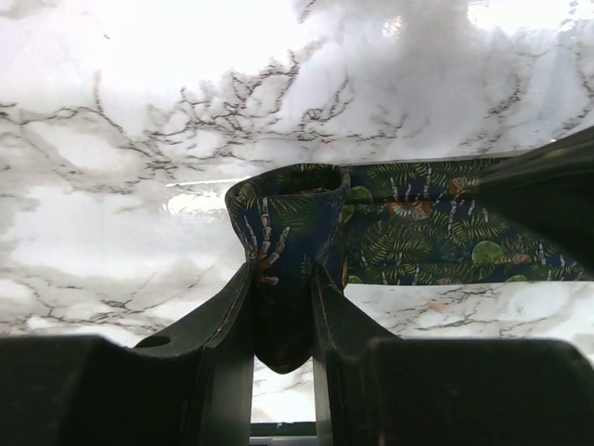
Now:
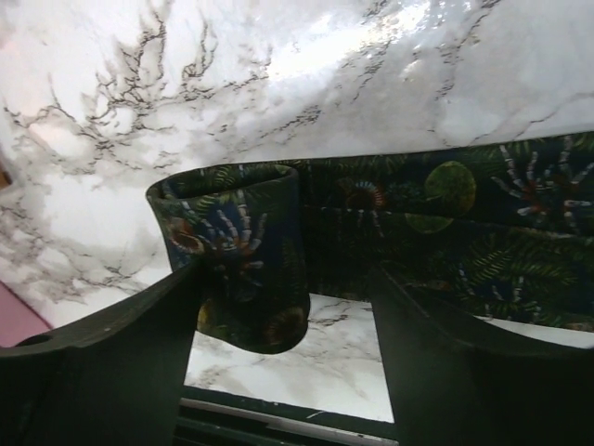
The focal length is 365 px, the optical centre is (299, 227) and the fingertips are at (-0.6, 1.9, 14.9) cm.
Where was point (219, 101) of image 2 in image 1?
[337, 148]
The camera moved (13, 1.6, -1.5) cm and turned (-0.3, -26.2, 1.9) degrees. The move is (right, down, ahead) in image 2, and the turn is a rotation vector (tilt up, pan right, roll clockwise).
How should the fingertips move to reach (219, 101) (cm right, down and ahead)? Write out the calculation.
Match in image 1: (337, 148)
Lens distortion: small
Without the rotation = (337, 148) rotated by (0.3, 26.2, -1.9) degrees = (525, 128)
Shift in x = 525 - 219 = 306 px
Pixels from centre = 525 - 299 = 226 px
Depth = (focal length × move right - pixels from centre × move ahead) / shift = (365 × 13 - 226 × (-1.5)) / 306 = (4745 - (-339)) / 306 = 5084 / 306 = 16.6 cm
Right of the camera = (x - centre x) × depth / focal length = (219 - 299) × 16.6 / 365 = -3.6 cm
Down from the camera = (y - centre y) × depth / focal length = (101 - 227) × 16.6 / 365 = -5.7 cm
Offset = (right, down, depth) - fingertips = (-3.6, -5.7, 16.6) - (-0.6, 1.9, 14.9) = (-3.0, -7.6, 1.7) cm
Between the fingers? no
